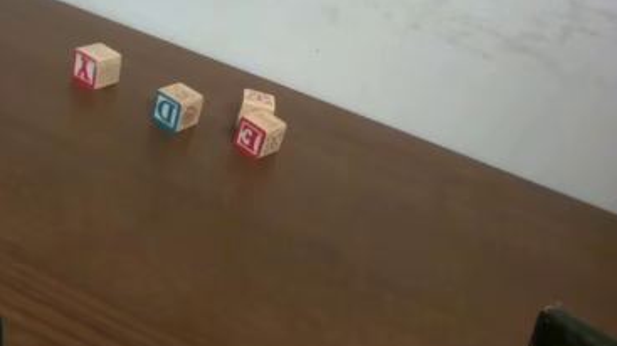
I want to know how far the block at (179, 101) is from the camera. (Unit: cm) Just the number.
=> 46.7
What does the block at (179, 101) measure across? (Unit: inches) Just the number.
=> 1.6
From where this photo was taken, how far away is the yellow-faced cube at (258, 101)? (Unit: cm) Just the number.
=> 51.0
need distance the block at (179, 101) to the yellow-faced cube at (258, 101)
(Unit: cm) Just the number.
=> 8.0
